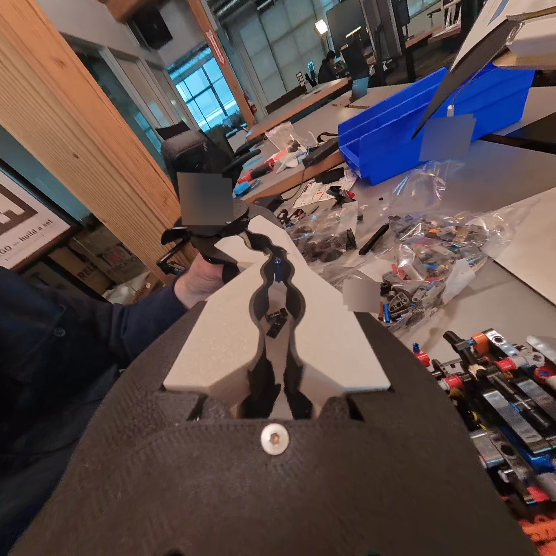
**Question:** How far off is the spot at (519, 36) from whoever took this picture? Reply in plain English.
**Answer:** Relative to the camera, the spot at (519, 36) sits at a depth of 18 cm.

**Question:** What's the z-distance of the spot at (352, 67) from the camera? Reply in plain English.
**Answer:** The spot at (352, 67) sits 365 cm from the camera.

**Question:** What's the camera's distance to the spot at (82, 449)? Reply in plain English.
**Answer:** The distance from the camera to the spot at (82, 449) comes out to 5 cm.

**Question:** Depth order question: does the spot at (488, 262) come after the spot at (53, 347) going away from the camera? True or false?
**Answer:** false

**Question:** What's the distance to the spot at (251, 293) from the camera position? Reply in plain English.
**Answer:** In this image, the depth of the spot at (251, 293) is roughly 10 cm.

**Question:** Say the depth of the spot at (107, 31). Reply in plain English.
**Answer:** The camera sees the spot at (107, 31) at a depth of 331 cm.

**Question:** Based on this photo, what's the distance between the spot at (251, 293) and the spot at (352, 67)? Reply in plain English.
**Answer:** The estimated distance from the spot at (352, 67) to the spot at (251, 293) is 499 cm.

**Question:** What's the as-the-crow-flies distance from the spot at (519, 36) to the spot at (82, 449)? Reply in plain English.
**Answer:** The real-world distance between the spot at (519, 36) and the spot at (82, 449) is approximately 34 cm.

